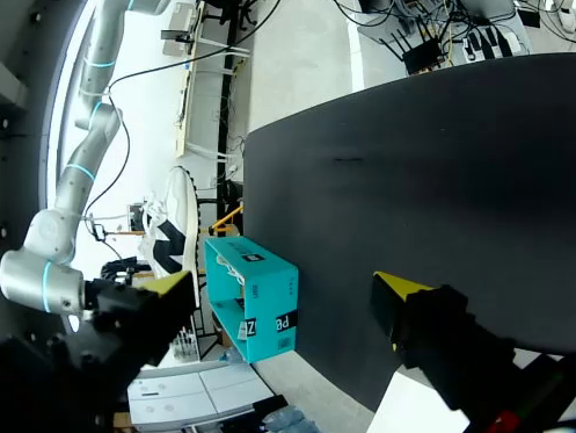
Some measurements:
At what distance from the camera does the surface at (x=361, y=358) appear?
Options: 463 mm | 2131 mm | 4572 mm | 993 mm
463 mm
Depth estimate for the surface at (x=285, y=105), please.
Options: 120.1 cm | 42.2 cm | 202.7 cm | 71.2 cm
202.7 cm
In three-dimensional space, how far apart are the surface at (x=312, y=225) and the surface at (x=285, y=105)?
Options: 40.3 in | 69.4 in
69.4 in
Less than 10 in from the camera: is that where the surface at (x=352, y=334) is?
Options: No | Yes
No
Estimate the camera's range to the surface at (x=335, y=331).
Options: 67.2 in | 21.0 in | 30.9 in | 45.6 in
21.0 in
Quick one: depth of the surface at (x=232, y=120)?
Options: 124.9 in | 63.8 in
124.9 in
